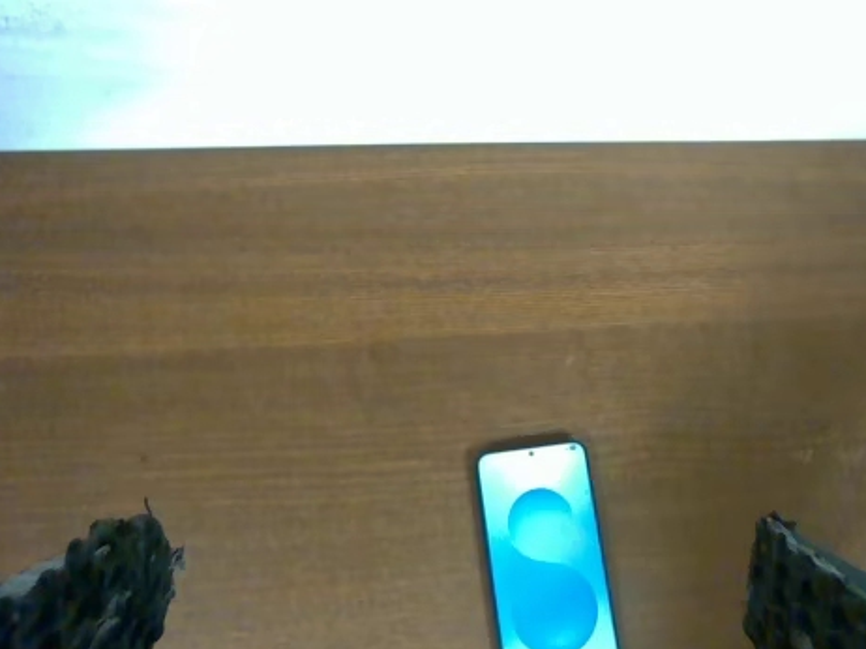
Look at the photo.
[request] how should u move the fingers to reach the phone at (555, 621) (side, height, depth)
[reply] Move 53 millimeters to the right, 257 millimeters down and 195 millimeters forward.
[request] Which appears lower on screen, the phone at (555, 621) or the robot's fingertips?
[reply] The phone at (555, 621) is lower in the image.
